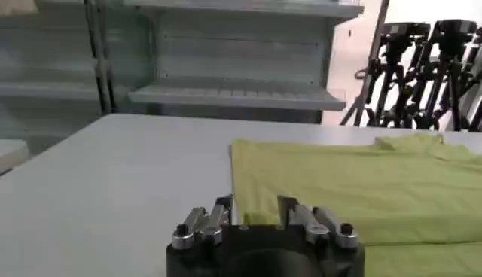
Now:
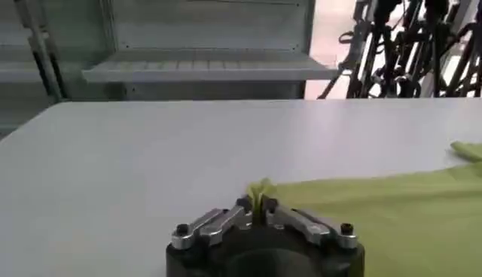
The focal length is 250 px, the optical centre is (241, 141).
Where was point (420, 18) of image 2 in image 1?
[433, 59]
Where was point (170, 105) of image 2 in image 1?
[190, 120]
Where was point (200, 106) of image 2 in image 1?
[212, 122]
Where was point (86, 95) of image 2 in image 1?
[129, 113]
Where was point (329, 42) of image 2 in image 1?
[345, 78]
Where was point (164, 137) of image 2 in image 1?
[180, 140]
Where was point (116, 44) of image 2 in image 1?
[158, 72]
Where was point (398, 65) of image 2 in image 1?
[411, 102]
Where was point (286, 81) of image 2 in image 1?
[304, 110]
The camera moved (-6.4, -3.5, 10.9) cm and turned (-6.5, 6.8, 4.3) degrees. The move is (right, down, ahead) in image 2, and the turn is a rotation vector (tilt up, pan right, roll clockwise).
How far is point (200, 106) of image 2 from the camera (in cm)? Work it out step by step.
In image 1: (212, 122)
Lens distortion: small
Without the rotation = (212, 122) rotated by (6.5, -6.8, -4.3) degrees = (178, 96)
Shift in x = 178 - 200 = -22 px
Pixels from centre = 178 - 241 = -63 px
Depth = (focal length * move right - pixels from centre * move ahead) / shift = (250 * (-6.4) - (-63) * 10.9) / (-22) = (-1600 - (-686.7)) / (-22) = -913.3 / (-22) = 41.5 cm
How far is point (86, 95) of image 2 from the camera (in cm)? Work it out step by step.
In image 1: (129, 113)
Lens distortion: small
Without the rotation = (129, 113) rotated by (6.5, -6.8, -4.3) degrees = (86, 91)
Shift in y = 91 - 95 = -4 px, too small to triangulate
Estimated depth: about 85.9 cm
